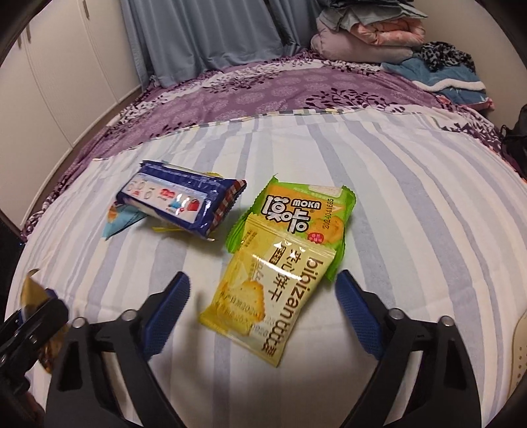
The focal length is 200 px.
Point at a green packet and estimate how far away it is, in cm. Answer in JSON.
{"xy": [313, 213], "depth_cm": 12.8}
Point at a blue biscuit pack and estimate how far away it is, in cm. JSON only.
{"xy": [191, 200], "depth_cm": 13.8}
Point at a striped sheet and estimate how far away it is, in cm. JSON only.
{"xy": [436, 238], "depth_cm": 11.6}
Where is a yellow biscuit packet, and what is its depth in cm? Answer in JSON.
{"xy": [275, 271], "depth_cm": 10.3}
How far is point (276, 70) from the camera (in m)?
0.771
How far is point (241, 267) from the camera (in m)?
0.108
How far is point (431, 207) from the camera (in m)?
0.135
